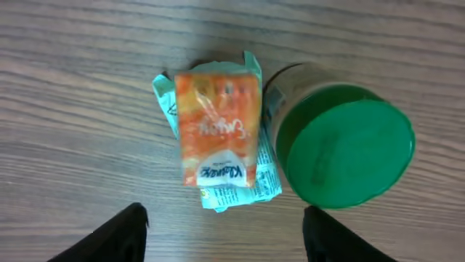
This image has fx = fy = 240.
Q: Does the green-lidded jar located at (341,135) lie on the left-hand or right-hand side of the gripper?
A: right
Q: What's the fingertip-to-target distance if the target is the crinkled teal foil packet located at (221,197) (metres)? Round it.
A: 0.10 m
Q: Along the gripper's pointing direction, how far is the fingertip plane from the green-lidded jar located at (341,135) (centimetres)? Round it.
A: 3 cm
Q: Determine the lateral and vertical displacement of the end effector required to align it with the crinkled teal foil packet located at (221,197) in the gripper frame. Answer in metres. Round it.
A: left 0.01 m / down 0.06 m
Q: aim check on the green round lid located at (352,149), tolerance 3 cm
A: no
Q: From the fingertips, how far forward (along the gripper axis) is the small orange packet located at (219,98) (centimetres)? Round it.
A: 5 cm
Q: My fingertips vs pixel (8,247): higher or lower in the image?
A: higher
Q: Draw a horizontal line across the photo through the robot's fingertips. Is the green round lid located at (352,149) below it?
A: no
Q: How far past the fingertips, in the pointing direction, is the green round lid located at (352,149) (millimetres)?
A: 31 mm
